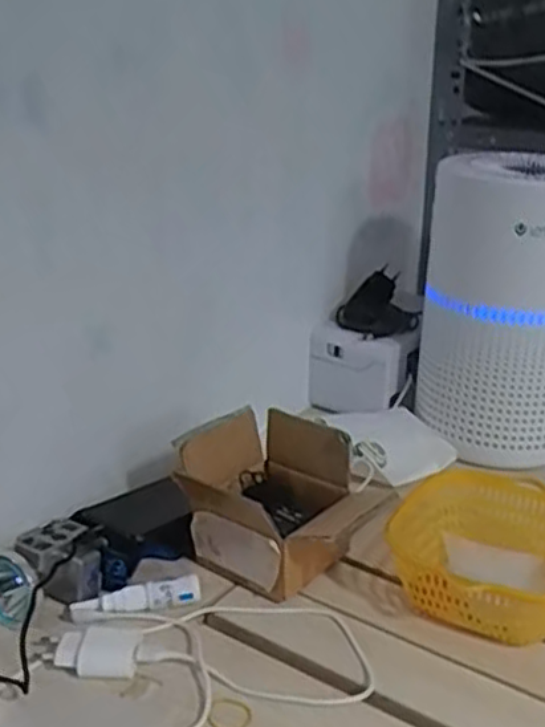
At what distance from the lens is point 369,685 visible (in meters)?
0.577

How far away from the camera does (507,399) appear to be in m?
0.906

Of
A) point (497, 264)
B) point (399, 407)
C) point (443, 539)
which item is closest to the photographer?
point (443, 539)

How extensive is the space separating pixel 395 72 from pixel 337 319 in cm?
34.5

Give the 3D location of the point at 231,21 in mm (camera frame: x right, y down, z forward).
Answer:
(-40, -342, 867)

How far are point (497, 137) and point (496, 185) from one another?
426mm

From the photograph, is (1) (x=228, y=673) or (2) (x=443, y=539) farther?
(2) (x=443, y=539)

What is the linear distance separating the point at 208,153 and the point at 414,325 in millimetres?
319

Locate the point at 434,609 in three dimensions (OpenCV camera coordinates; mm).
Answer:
(128, 194, 637)

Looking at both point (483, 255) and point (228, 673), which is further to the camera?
point (483, 255)

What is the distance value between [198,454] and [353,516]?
14.8 cm

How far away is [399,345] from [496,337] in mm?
126

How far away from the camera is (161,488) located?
0.730m

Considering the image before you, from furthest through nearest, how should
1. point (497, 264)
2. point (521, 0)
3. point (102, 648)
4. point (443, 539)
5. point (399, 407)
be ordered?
point (521, 0) > point (399, 407) > point (497, 264) > point (443, 539) > point (102, 648)

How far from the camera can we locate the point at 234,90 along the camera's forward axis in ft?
2.870

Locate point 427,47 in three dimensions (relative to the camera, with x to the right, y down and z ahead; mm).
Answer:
(216, -438, 1181)

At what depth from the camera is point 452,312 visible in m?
0.876

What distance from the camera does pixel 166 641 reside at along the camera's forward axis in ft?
1.992

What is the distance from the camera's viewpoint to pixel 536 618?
0.607 metres

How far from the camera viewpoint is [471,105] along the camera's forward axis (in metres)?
1.202

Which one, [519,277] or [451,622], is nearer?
[451,622]

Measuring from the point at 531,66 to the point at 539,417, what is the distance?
519mm

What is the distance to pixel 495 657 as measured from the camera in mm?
604
